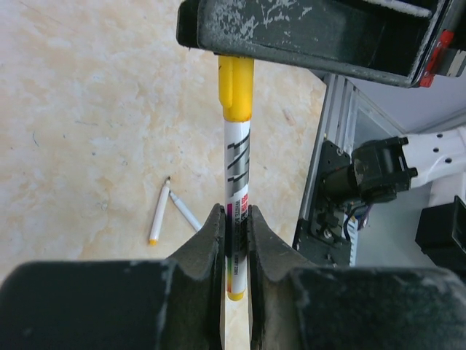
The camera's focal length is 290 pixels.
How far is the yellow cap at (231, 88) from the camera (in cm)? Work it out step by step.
Real size: about 1.2 cm
Edge pixels: (218, 88), (252, 88)
Size in the image = 252 - 218 = 34 px
Distance from the camera = focal length * real size / size in the image = 290 * 1.2 / 34 = 10.2 cm
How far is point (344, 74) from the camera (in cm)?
9.9
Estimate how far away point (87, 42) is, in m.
0.37
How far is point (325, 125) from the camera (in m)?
0.58
